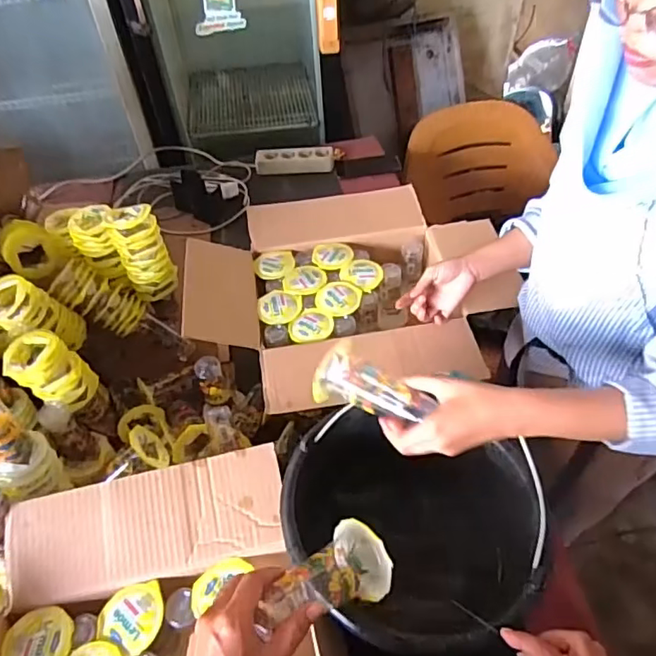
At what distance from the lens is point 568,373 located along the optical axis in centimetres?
77.7

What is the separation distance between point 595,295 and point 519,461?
0.230m

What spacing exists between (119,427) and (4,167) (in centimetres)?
62.9

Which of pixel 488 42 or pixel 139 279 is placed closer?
pixel 139 279

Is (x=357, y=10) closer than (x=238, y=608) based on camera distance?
No

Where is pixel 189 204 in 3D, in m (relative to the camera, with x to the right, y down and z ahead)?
(-0.329, -0.292, 1.294)

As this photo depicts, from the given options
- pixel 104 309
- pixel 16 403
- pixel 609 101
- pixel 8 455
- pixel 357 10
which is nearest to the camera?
pixel 609 101

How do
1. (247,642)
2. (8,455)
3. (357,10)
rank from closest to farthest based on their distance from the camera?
(247,642) < (8,455) < (357,10)

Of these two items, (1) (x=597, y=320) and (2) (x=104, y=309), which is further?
(2) (x=104, y=309)

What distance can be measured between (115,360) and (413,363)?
56.5 centimetres

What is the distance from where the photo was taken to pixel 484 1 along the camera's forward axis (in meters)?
1.982

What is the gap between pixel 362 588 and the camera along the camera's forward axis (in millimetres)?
509

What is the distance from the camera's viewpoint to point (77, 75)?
57.24 inches

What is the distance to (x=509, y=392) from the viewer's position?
534mm

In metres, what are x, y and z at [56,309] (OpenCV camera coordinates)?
(-0.423, -0.029, 0.850)

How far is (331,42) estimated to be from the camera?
4.226 ft

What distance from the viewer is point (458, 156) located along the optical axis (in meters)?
1.569

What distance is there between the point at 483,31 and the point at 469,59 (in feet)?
0.355

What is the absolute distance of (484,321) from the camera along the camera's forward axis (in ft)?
4.792

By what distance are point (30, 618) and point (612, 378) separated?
2.450 ft

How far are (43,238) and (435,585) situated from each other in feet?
2.657

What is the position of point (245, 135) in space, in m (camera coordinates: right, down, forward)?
(-0.245, -0.570, 1.612)

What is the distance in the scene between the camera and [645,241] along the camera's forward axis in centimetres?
60.2
